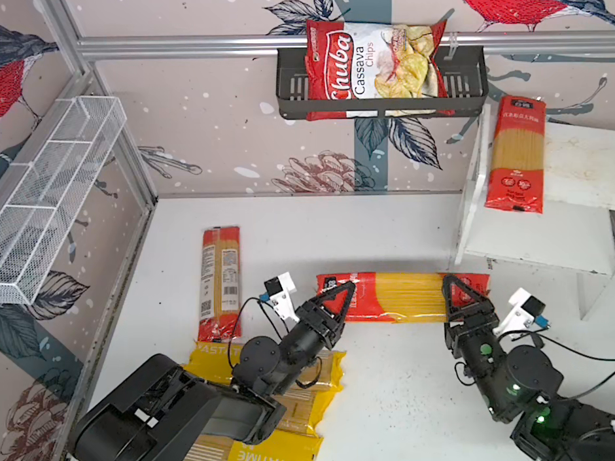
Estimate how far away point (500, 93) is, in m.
1.060
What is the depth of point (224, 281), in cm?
103.7
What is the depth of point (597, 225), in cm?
95.1
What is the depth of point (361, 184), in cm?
126.1
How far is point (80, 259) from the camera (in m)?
0.991
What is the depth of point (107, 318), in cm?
106.7
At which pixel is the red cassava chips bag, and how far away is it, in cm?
(345, 59), 88.6 cm
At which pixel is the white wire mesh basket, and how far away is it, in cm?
(12, 257), 71.8 cm
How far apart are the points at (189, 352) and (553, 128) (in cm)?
81.6
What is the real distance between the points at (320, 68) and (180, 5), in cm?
30.1
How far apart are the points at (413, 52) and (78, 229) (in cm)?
76.5
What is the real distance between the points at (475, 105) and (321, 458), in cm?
70.2
